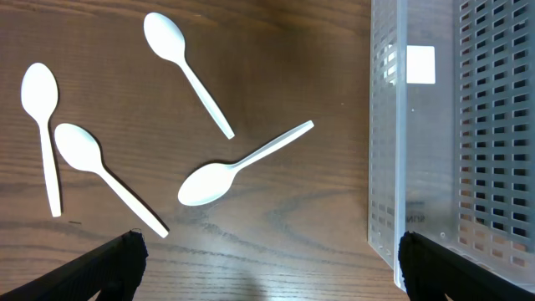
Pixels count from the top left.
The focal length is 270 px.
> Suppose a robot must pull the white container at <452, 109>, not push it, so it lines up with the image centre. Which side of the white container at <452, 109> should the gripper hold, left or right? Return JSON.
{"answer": "left"}
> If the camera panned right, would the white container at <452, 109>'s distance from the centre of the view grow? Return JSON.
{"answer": "no"}
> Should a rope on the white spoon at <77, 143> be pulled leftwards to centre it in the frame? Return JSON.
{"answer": "no"}
